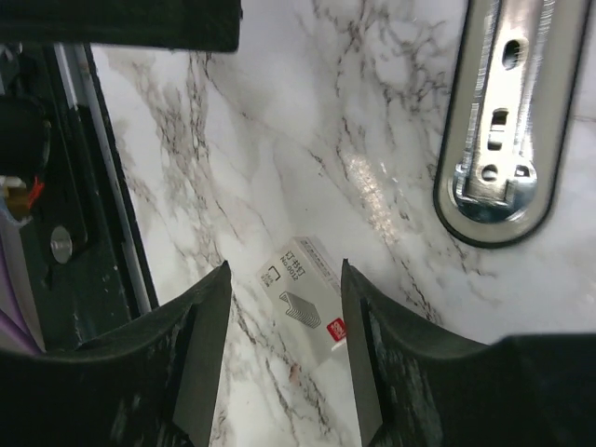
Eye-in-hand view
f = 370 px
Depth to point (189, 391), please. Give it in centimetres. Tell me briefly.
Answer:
Looking through the camera, point (189, 391) is about 9.3 centimetres away.
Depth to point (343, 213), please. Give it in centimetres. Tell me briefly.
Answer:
Looking through the camera, point (343, 213) is about 17.5 centimetres away.
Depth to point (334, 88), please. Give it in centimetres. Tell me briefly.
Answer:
Looking through the camera, point (334, 88) is about 17.4 centimetres away.
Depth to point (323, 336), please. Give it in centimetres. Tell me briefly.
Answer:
Looking through the camera, point (323, 336) is about 16.6 centimetres away.
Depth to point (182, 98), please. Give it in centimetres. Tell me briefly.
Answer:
Looking through the camera, point (182, 98) is about 22.4 centimetres away.
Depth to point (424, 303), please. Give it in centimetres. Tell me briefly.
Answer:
Looking through the camera, point (424, 303) is about 15.8 centimetres away.
